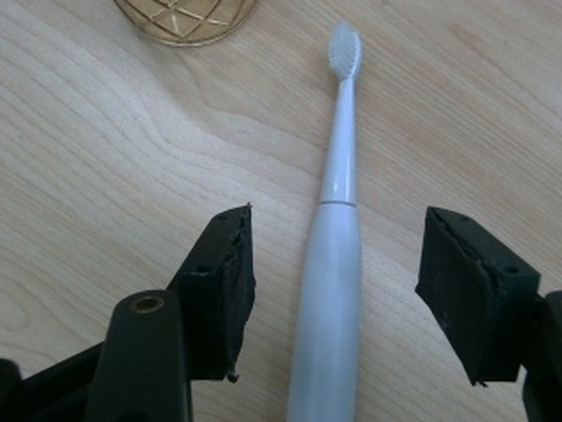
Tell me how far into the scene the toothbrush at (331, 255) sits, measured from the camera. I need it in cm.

15.2 cm

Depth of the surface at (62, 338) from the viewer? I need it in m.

0.160 m

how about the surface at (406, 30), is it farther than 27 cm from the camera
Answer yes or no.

No

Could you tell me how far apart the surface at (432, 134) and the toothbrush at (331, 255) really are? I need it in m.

0.080 m

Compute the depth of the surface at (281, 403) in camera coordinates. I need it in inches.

6.1 in

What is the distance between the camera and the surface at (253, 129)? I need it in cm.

17.7 cm

